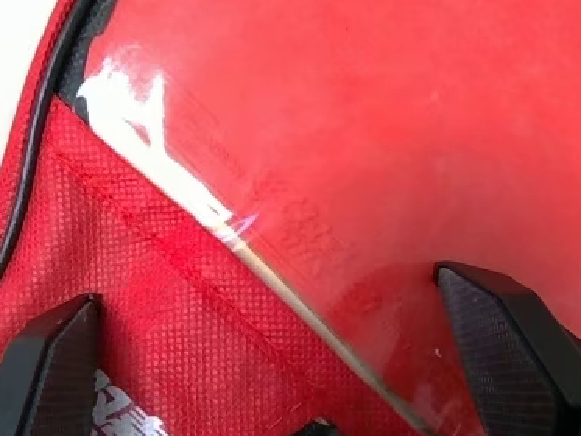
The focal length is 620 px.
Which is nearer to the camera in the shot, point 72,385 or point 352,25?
point 72,385

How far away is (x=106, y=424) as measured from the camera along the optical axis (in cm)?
12.6

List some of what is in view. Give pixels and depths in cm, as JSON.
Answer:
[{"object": "ping-pong paddle", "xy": [402, 92], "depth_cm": 14.3}]

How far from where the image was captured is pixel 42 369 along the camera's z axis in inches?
3.62

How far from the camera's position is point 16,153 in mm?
135

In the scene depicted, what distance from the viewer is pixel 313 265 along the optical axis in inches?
5.25

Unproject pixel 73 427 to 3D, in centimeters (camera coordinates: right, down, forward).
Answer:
(-3.7, 3.6, 10.0)

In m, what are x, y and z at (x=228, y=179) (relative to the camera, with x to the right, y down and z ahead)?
(-0.014, -0.008, 0.136)

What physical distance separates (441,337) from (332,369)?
2.6 centimetres

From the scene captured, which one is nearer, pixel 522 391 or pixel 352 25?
pixel 522 391

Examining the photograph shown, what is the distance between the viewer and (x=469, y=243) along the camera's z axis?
5.33 inches

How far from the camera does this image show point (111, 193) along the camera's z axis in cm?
13.4

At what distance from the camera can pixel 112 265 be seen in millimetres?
134

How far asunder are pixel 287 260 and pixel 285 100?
36 millimetres

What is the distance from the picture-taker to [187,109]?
13.8 centimetres

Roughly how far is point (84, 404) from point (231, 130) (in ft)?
0.216

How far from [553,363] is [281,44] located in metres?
0.091
